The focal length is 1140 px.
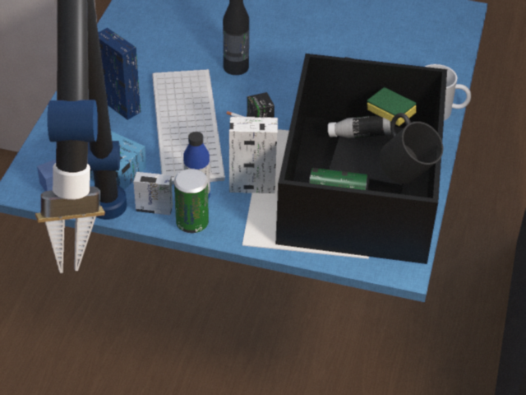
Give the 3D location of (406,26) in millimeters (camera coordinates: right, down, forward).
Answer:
(349, -415, 2784)

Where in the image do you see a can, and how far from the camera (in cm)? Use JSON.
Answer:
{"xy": [191, 201], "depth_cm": 221.3}

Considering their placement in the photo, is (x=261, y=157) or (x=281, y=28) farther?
(x=281, y=28)

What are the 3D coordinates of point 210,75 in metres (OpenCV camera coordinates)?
(-0.120, -0.281, 2.637)

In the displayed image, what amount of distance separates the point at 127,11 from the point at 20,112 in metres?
0.837

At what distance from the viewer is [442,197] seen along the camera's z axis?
2.370m

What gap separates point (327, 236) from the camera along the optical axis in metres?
2.222

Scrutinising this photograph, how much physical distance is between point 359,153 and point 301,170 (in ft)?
0.419

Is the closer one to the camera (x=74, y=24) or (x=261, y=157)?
(x=74, y=24)

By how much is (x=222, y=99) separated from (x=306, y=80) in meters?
0.256

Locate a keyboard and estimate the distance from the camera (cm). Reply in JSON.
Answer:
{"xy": [184, 116], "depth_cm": 250.7}

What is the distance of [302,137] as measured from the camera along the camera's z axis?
2484mm

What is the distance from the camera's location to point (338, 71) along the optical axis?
2.429 metres

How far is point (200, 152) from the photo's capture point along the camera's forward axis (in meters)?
2.256

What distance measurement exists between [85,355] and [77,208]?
1.497 m

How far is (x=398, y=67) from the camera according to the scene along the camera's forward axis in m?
2.397

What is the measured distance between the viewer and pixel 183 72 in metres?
2.614

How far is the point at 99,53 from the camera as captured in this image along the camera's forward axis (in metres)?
1.985

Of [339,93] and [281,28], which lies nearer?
[339,93]
